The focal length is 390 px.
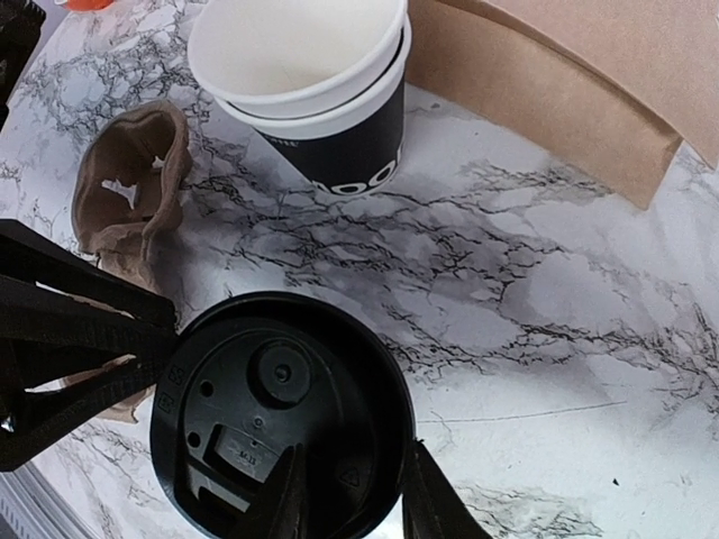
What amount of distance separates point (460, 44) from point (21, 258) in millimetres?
251

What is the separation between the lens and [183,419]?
104 mm

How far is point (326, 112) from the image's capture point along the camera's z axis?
5.09 inches

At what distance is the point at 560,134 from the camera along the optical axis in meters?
0.207

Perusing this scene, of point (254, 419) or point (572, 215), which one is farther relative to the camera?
point (572, 215)

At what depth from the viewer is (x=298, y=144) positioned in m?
0.153

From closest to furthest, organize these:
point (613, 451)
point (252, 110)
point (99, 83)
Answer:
1. point (252, 110)
2. point (613, 451)
3. point (99, 83)

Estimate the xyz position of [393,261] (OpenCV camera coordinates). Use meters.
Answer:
(0.025, -0.003, 0.225)

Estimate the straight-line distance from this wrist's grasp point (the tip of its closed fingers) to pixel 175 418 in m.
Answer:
0.055

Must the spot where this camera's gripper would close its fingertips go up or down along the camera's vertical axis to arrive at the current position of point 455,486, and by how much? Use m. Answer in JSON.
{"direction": "down", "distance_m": 0.074}

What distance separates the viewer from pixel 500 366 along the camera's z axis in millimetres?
201

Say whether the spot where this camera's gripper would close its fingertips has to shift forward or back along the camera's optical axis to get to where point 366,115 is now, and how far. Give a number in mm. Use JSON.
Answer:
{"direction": "forward", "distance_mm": 47}

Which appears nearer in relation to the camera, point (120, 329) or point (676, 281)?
point (120, 329)

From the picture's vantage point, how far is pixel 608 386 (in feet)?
0.606

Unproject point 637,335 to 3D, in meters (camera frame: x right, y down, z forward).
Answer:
(0.172, 0.041, 0.186)

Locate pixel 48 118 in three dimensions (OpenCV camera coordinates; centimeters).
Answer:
(-35.6, -17.5, 33.8)

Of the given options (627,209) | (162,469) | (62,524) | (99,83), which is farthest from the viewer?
(99,83)

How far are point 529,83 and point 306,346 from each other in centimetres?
20.4

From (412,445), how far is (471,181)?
176 mm

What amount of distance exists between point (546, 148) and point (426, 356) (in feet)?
0.494

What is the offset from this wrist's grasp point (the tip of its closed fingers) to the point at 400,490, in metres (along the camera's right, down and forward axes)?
(0.013, 0.010, 0.000)

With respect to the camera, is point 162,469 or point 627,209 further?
point 627,209

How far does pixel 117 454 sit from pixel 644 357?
1.210 feet

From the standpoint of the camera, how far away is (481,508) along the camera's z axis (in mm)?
185

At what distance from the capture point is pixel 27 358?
110 mm

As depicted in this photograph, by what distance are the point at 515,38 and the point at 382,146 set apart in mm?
114

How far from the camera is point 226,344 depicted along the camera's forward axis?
0.107 m
